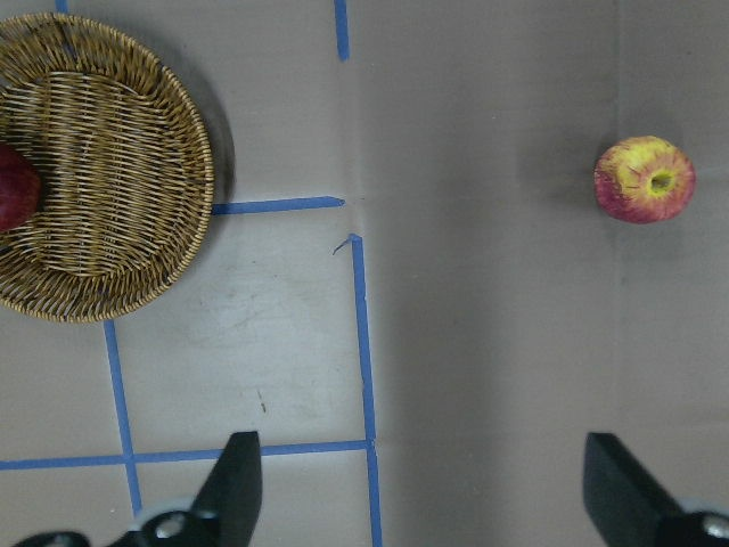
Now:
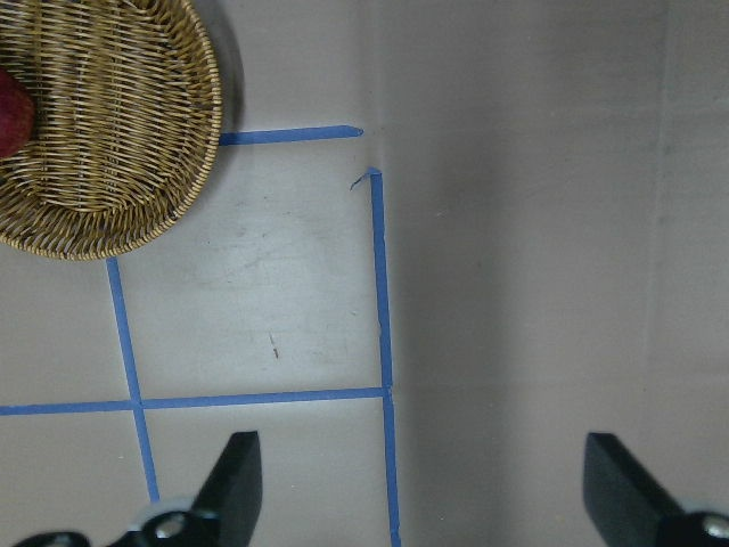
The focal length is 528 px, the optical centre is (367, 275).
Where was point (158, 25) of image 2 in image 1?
[157, 109]
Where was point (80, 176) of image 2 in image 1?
[81, 243]
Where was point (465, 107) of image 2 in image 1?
[437, 179]
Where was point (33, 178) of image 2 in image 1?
[37, 245]
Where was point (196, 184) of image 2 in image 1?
[189, 252]
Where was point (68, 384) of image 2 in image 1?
[64, 440]
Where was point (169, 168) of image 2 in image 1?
[164, 236]
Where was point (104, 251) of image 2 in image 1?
[101, 313]
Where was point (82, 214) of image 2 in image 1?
[82, 279]
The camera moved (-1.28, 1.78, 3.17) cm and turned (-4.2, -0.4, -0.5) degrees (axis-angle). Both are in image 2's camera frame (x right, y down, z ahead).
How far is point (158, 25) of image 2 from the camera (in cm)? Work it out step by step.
Same point in image 1: (157, 109)
Lens distortion: small
Corrected for the turn = (157, 109) rotated by (4.2, 0.4, 0.5) degrees = (157, 64)
Shift in y = 64 − 25 = 39 px
Pixels from centre = 64 − 275 = -211 px
Depth = (focal length × move down − pixels from centre × move ahead) ÷ shift = (528 × 1.78 − (-211) × 3.17) ÷ 39 = (939.84 − (-668.87)) ÷ 39 = 1608.71 ÷ 39 = 41.2 cm
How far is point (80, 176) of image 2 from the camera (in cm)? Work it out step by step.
Same point in image 1: (81, 243)
Lens distortion: small
Corrected for the turn = (81, 243) rotated by (4.2, 0.4, 0.5) degrees = (84, 202)
Shift in y = 202 − 176 = 26 px
Pixels from centre = 202 − 275 = -73 px
Depth = (focal length × move down − pixels from centre × move ahead) ÷ shift = (528 × 1.78 − (-73) × 3.17) ÷ 26 = (939.84 − (-231.41)) ÷ 26 = 1171.25 ÷ 26 = 45.0 cm
